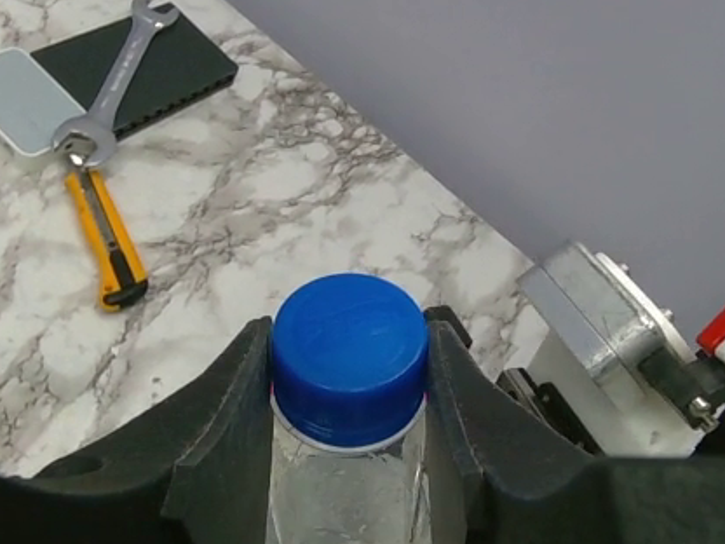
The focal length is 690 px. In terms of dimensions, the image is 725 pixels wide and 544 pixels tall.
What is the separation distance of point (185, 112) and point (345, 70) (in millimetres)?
208

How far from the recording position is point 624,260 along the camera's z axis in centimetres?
72.4

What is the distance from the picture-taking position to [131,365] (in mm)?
509

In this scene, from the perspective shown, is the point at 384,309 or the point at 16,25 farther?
the point at 16,25

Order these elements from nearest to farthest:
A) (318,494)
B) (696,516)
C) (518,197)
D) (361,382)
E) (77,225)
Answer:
(696,516) < (361,382) < (318,494) < (77,225) < (518,197)

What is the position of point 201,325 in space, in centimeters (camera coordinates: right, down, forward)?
(-12.8, 4.2, 54.8)

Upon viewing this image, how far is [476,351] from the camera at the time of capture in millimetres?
646

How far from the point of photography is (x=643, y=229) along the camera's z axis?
0.690 m

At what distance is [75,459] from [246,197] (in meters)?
0.561

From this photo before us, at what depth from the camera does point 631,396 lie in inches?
7.61

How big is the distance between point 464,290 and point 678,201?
0.226 m

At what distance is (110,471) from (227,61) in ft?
2.123

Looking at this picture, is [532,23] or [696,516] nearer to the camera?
[696,516]

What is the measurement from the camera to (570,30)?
24.04 inches

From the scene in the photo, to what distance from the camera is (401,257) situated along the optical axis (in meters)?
0.667

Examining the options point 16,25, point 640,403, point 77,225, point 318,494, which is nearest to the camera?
point 318,494

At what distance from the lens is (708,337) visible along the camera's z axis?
0.593ft

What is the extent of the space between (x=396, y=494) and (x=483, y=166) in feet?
2.092

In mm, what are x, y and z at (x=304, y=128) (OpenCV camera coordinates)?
(-60, -148, 702)

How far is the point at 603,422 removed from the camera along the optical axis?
21.0 cm

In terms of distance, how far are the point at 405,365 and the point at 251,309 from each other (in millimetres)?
459

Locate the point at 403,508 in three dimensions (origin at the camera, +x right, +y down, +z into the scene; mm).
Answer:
(9, 52, 152)

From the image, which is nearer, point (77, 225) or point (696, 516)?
point (696, 516)
